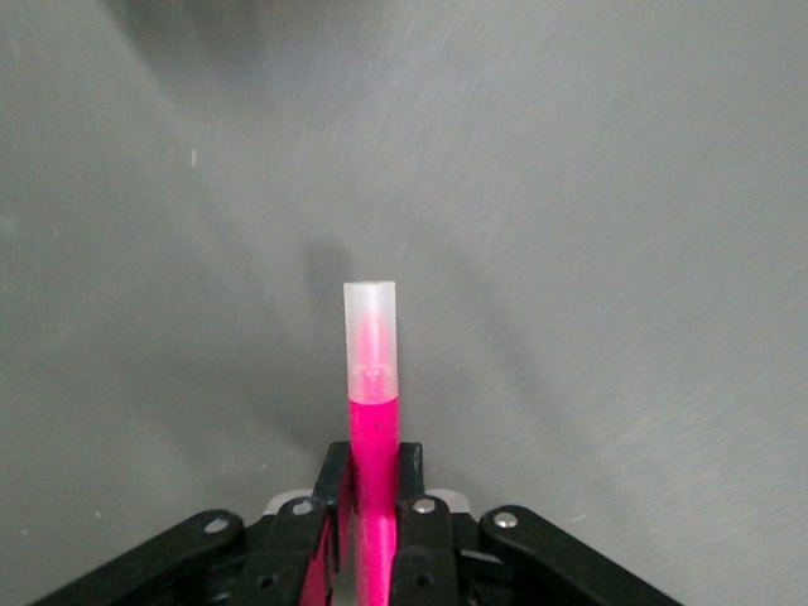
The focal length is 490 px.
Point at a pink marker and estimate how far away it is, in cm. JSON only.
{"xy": [369, 299], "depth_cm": 14.2}
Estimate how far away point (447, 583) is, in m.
0.09
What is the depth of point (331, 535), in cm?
12.5
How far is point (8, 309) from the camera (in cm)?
17.7
